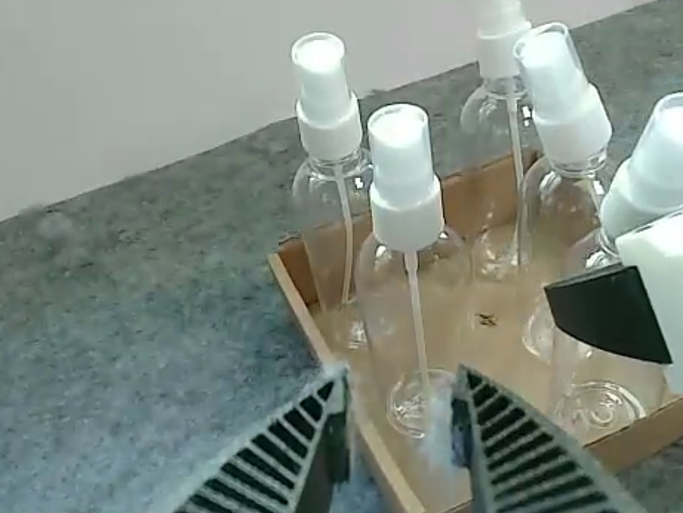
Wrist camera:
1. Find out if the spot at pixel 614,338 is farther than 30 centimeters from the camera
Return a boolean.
false
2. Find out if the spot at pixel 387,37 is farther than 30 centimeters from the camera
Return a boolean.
true
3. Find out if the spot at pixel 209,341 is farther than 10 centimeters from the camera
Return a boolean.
true
